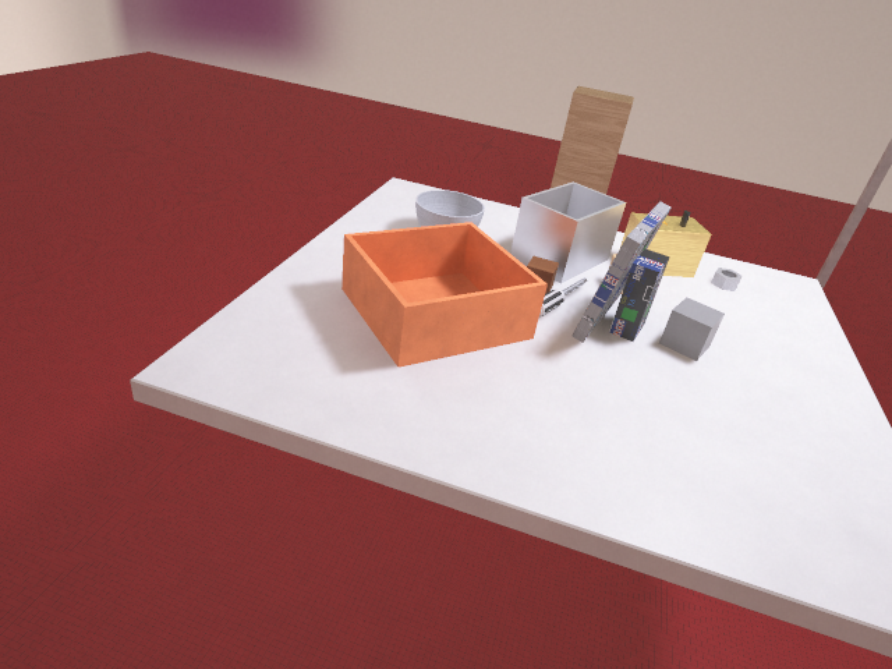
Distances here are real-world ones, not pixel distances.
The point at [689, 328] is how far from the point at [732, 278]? 25.5 cm
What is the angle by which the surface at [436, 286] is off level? 0°
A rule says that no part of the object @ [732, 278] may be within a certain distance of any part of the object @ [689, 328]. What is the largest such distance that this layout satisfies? 19.0 cm
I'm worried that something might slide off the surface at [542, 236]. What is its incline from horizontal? 90°
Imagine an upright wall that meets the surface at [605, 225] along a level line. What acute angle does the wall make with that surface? 0°
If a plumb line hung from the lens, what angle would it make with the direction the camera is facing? 57°
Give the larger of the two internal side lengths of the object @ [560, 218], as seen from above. 13.3 cm
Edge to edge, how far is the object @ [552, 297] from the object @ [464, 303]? 3.0 cm
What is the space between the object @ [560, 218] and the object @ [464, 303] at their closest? 10.2 cm
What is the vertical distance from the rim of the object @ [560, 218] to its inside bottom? 9.6 cm
